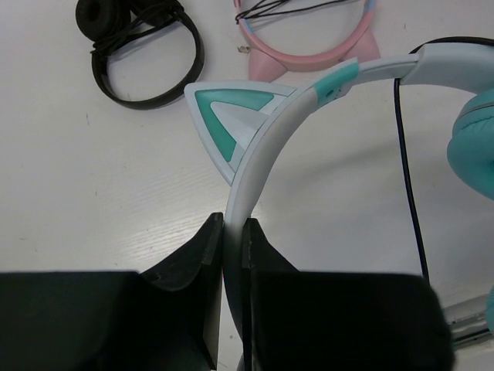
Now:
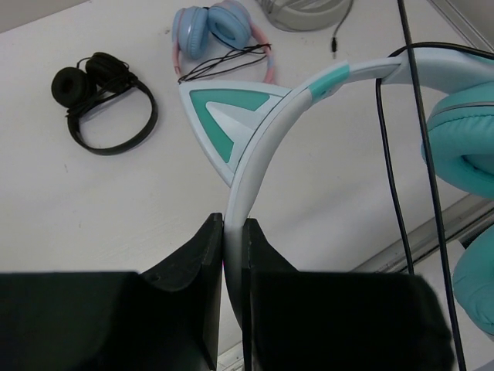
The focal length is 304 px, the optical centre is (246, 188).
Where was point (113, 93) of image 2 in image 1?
[151, 27]
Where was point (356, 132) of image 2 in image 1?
hidden
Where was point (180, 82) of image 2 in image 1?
[237, 22]
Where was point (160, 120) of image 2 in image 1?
[207, 70]
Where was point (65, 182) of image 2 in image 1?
[86, 136]
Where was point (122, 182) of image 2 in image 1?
[150, 147]
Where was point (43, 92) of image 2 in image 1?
[70, 16]
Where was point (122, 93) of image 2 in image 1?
[162, 27]
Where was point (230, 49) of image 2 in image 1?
out of view
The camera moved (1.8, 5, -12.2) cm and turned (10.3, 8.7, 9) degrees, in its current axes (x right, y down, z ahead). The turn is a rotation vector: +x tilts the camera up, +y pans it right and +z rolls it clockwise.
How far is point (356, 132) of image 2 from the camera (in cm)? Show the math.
In image 1: hidden, so can't triangulate
Depth by eye ≈ 54.1 cm
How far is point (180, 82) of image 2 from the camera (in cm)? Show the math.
In image 1: (237, 22)
Lens distortion: small
With the camera's turn undone = (237, 22) rotated by (-10.3, -8.7, -9) degrees = (172, 91)
Disparity in y = 91 - 82 = 9 px, too small to triangulate
Depth by eye ≈ 52.6 cm
